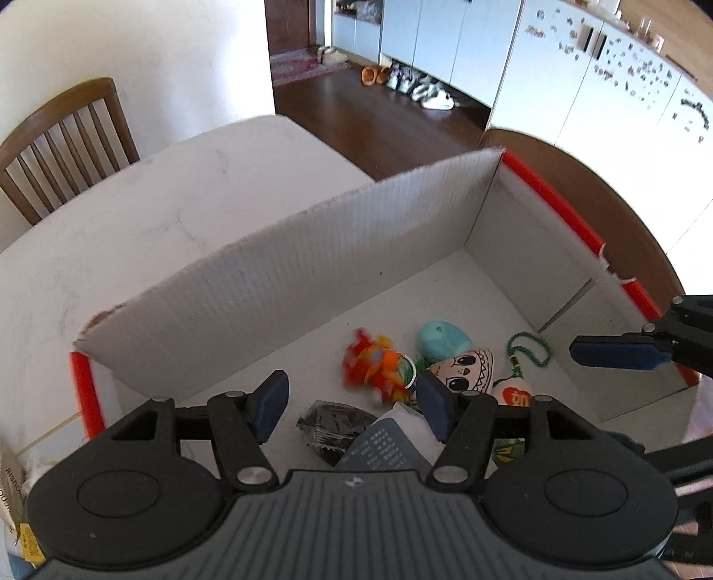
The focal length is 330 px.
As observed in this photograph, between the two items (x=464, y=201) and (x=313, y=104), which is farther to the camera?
(x=313, y=104)

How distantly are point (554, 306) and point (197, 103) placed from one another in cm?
115.9

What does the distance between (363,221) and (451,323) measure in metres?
0.100

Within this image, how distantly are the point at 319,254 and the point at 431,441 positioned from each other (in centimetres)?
11.1

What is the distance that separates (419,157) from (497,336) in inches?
60.85

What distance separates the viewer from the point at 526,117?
1.401 metres

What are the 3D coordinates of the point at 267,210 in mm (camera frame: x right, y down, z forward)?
(-81, -83, 305)

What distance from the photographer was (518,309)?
0.834ft

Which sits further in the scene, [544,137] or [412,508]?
[544,137]

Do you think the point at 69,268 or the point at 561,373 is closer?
the point at 561,373

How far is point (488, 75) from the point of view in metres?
1.433

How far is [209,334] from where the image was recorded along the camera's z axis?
174 millimetres

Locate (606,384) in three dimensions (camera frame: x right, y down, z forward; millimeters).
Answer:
(190, 65, 191)

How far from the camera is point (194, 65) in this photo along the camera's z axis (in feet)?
2.556

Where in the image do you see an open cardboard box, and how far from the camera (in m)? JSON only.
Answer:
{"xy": [311, 250], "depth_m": 0.176}

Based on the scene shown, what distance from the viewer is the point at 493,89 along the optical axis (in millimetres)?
1462

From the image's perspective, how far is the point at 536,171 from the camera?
0.380 metres

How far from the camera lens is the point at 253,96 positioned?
3.323 feet
